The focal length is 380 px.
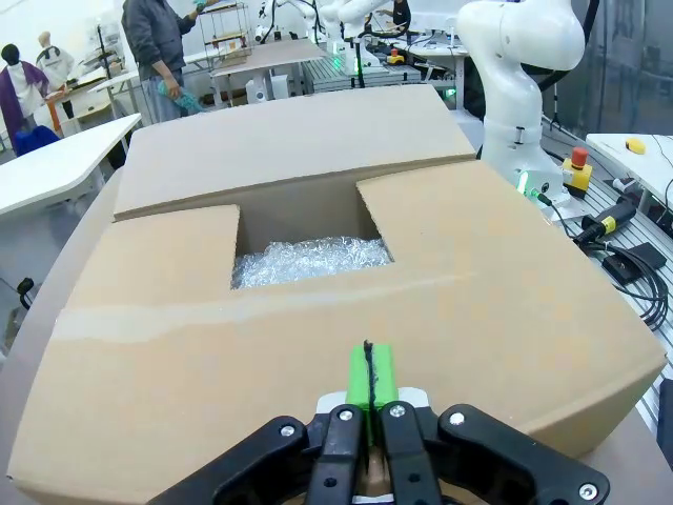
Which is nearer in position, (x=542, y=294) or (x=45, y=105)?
(x=542, y=294)

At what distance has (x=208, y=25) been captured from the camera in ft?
10.83

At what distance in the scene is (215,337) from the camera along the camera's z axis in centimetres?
17.6

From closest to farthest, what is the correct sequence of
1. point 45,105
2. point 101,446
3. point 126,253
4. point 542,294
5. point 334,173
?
1. point 101,446
2. point 542,294
3. point 126,253
4. point 334,173
5. point 45,105

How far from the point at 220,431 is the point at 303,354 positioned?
0.05m

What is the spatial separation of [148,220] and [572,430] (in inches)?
13.07

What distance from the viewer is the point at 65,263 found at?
1.448 feet

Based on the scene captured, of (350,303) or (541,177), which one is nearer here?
(350,303)

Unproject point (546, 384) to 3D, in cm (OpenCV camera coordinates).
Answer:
(8.8, 5.3, 13.7)

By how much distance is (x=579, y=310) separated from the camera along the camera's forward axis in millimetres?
166

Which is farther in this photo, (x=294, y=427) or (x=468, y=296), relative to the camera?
(x=468, y=296)

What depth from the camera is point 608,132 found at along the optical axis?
8.707 ft

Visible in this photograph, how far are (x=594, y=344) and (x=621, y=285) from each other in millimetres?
510

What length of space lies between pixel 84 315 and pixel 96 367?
0.160 feet

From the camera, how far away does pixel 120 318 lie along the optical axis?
19.0cm

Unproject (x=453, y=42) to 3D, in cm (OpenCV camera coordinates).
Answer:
(70.4, -127.9, 194.5)

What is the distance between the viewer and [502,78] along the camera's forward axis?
566 millimetres

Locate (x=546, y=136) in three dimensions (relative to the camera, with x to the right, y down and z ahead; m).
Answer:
(1.958, -1.126, 3.043)

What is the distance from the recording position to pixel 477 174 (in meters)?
0.30

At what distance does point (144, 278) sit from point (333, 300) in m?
0.13

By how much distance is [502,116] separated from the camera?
1.952 ft

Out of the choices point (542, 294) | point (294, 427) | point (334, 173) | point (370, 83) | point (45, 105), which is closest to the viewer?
point (294, 427)

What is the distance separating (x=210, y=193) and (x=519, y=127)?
54.2 cm
